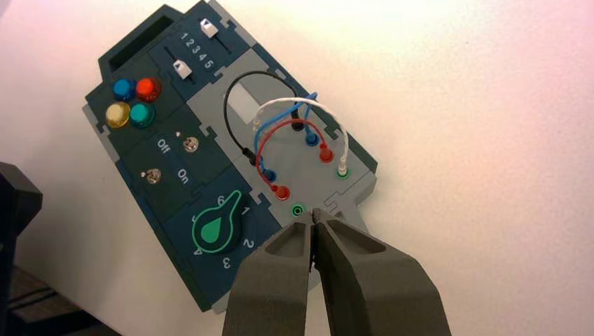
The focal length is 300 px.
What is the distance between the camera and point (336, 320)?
104 mm

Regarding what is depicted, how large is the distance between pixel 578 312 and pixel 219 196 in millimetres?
380

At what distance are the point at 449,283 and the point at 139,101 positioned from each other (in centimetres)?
41.7

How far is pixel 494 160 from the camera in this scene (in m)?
0.349

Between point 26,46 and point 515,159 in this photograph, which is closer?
point 515,159

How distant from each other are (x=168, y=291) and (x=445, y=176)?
376 mm

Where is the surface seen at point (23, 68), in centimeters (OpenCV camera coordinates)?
(-50.4, -18.2, 54.7)

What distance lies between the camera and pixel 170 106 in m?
0.351

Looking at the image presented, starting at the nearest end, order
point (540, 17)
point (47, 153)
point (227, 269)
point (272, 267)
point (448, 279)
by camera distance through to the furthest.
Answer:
point (272, 267)
point (227, 269)
point (448, 279)
point (540, 17)
point (47, 153)

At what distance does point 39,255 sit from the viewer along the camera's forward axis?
434 millimetres

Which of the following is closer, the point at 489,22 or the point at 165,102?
the point at 165,102

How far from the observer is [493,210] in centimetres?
33.6

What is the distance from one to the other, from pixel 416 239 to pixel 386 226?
36 mm

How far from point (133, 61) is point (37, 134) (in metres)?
0.268

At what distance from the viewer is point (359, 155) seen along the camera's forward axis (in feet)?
0.949

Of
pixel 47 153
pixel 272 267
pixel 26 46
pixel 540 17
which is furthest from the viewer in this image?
pixel 26 46

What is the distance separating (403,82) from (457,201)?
0.550ft

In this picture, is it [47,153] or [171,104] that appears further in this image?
[47,153]

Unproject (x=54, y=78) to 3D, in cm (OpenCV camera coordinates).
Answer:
(-43.0, -15.7, 52.5)

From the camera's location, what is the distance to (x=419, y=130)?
376 mm

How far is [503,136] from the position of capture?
35.5 centimetres

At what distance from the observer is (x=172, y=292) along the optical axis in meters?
0.382

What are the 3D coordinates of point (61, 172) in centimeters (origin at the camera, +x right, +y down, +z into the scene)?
(-37.0, 1.0, 46.6)
